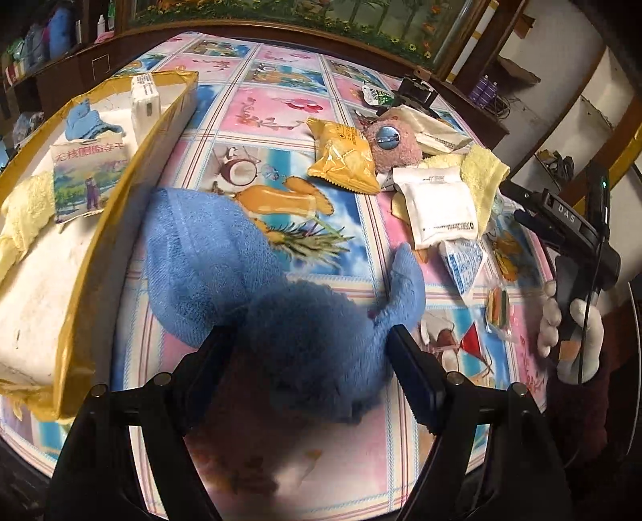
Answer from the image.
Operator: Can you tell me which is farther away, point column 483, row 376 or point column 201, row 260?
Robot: point column 483, row 376
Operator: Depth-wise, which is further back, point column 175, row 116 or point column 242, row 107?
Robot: point column 242, row 107
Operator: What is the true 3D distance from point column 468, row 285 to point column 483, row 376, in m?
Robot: about 0.08 m
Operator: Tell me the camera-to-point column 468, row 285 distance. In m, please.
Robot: about 0.18 m
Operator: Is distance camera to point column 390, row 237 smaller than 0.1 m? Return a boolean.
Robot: false
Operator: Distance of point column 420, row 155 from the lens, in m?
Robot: about 0.20 m
